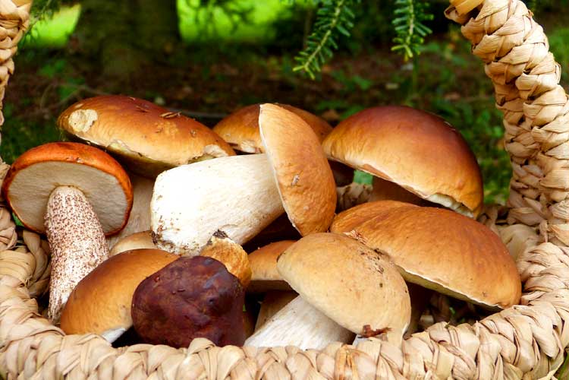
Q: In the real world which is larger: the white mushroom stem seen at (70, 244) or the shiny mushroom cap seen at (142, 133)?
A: the shiny mushroom cap
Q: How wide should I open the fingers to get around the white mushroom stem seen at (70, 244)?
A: ~3.4cm
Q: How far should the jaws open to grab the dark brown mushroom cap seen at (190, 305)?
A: ~5.5cm
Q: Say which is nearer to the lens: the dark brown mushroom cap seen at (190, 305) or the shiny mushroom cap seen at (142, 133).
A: the dark brown mushroom cap
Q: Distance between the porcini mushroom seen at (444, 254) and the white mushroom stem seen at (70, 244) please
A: ~21.5cm
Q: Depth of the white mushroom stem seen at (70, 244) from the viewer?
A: ~52.7cm
